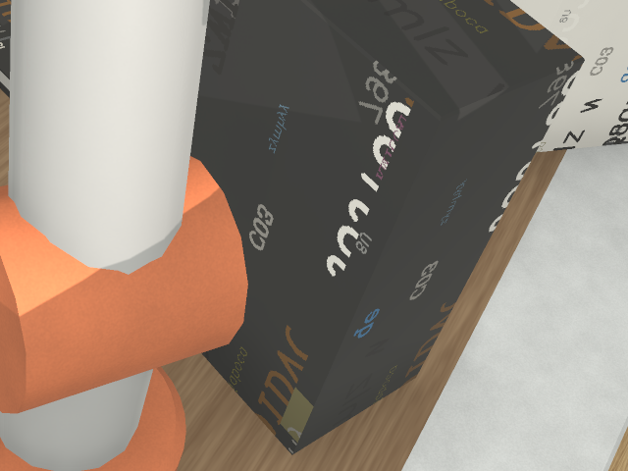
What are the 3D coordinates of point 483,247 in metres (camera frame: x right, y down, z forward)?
(0.059, 0.004, 0.394)

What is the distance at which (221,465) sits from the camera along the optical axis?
39.5 centimetres

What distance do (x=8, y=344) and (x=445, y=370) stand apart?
217mm

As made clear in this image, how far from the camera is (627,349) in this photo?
19.42 inches

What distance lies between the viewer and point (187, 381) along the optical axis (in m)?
0.417

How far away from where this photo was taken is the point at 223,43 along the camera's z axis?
353 millimetres

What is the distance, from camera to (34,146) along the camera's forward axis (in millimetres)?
265

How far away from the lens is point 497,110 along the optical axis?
0.320 m

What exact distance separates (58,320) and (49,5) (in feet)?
0.253

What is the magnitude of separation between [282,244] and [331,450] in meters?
0.089

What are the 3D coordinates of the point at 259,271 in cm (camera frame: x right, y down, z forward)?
(-1.8, 1.2, 38.1)

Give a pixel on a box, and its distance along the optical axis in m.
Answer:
[362, 182], 0.328 m

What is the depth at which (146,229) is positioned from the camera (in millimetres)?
280

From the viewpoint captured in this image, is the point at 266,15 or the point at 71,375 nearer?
the point at 71,375

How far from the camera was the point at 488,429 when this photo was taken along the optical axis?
44.1 cm

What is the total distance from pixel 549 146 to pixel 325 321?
24.9cm

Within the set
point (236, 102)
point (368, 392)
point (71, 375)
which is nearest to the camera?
point (71, 375)

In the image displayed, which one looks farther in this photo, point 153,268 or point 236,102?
point 236,102
